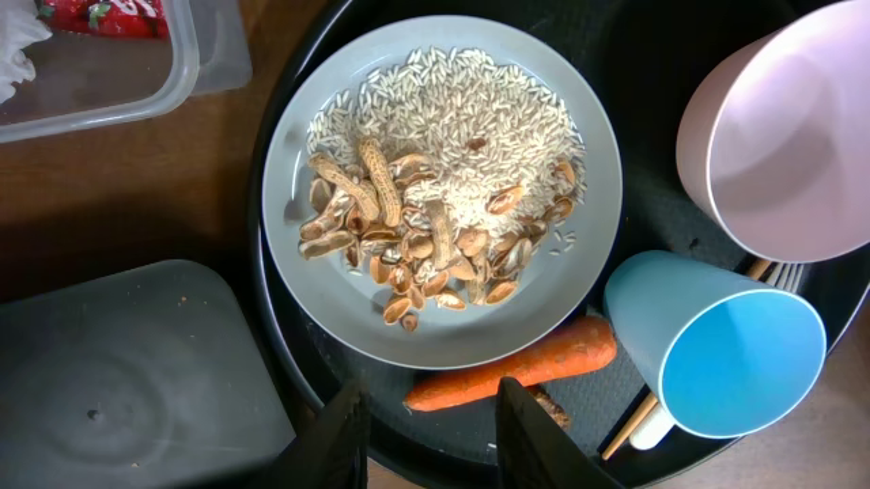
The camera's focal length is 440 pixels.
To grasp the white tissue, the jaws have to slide left.
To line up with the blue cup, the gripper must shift right.
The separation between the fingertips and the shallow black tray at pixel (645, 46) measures 22.4 cm.
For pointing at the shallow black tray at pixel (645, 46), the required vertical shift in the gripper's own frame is up.
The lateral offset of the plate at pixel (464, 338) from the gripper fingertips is 1.8 cm right.
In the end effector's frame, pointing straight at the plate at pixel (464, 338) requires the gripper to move down.
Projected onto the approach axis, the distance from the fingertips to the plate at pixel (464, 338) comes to 14.3 cm.
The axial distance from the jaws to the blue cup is 12.3 cm.
